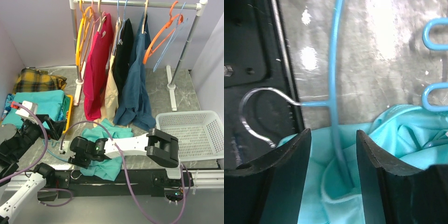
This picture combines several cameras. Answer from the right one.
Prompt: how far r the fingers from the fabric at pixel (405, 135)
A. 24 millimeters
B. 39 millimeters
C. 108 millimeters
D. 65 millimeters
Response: D

